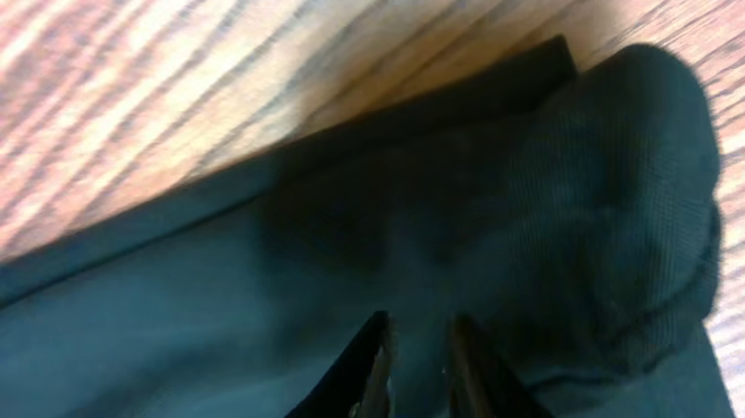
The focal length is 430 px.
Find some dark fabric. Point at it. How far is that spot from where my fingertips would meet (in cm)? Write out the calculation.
Where the fingertips would meet: at (418, 335), depth ~ 9.5 cm
Dark fabric: at (504, 201), depth ~ 11.7 cm
Forward = object depth - fingertip depth = 11.7 - 9.5 = 2.2 cm
Right of the fingertips ~ 2.3 cm
Down from the fingertips ~ -2.8 cm
Straight-line distance = sqrt(forward**2 + right**2 + down**2) = sqrt(2.2**2 + 2.3**2 + (-2.8)**2) = 4.2 cm
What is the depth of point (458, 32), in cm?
10.4
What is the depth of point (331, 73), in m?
0.108
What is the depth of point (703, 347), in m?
0.132
